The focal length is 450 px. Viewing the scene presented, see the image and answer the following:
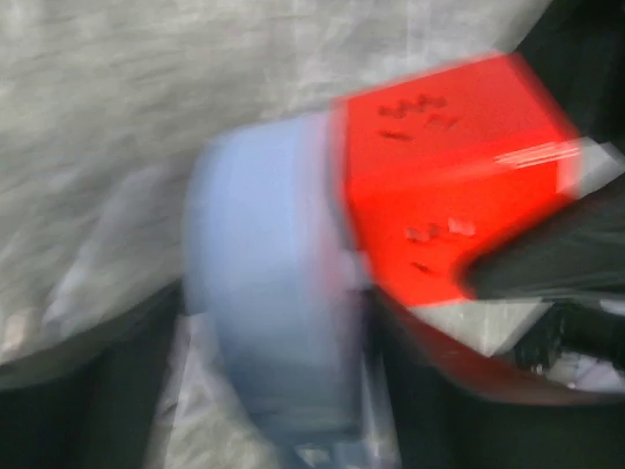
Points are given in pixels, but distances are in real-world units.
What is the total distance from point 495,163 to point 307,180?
0.157 ft

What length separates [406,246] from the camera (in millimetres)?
135

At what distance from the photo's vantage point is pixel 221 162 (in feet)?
0.368

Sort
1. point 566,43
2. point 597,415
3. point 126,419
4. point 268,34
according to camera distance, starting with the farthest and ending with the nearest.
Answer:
point 268,34, point 566,43, point 126,419, point 597,415

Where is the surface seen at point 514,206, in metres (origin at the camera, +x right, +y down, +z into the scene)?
(0.054, -0.008, 0.122)

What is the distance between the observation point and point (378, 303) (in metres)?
0.131

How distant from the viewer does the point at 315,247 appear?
4.40 inches

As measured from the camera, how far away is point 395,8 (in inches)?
12.92

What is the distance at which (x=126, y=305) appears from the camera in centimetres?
23.3

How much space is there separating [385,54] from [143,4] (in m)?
0.173

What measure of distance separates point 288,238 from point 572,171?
3.01 inches

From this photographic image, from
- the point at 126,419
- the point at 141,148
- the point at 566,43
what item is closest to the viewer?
the point at 126,419

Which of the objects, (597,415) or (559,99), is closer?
(597,415)

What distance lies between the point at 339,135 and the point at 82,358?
0.313 feet

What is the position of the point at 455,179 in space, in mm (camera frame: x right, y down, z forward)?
(37, -14, 119)

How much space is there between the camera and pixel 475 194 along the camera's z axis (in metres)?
0.121

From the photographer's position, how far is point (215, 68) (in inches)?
9.79

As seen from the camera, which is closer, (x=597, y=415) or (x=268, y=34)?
(x=597, y=415)

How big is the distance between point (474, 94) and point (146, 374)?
121 mm

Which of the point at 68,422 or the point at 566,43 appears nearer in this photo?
the point at 68,422

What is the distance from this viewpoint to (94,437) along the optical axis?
8.0 centimetres

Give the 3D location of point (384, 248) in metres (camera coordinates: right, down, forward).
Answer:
(0.021, 0.004, 0.137)

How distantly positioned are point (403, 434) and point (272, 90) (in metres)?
0.222
